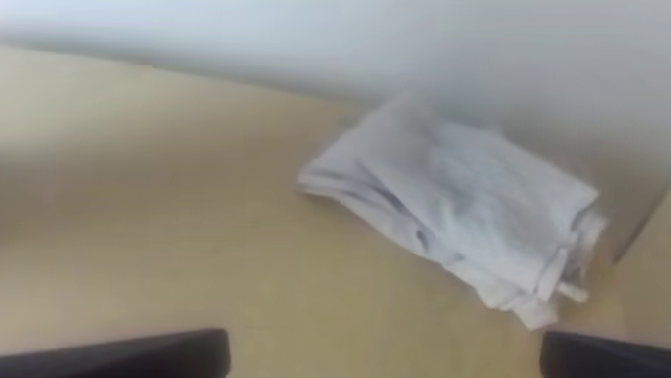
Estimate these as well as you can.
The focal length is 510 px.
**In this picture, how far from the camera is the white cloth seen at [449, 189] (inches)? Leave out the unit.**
18.6

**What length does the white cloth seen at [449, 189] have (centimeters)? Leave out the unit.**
26.6

